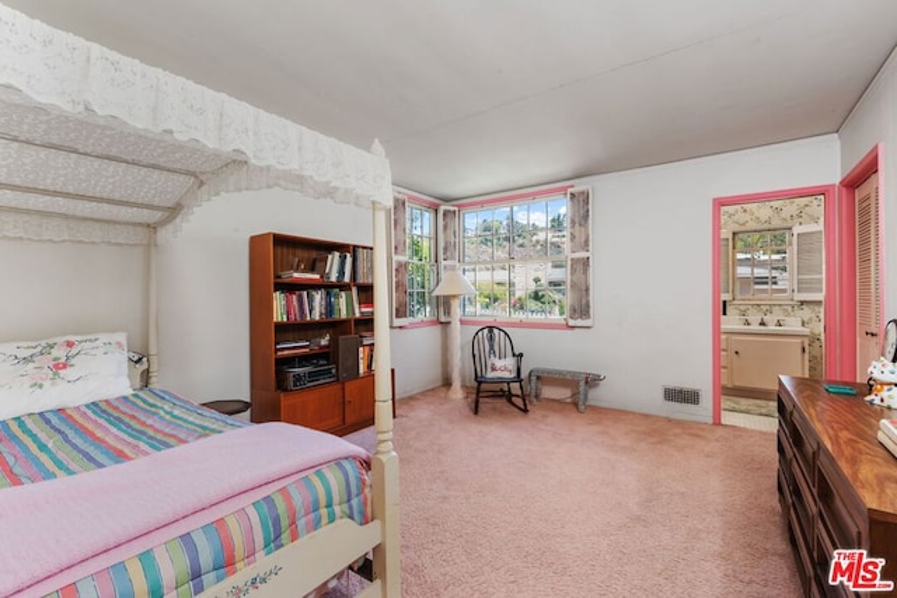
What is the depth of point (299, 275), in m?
3.133
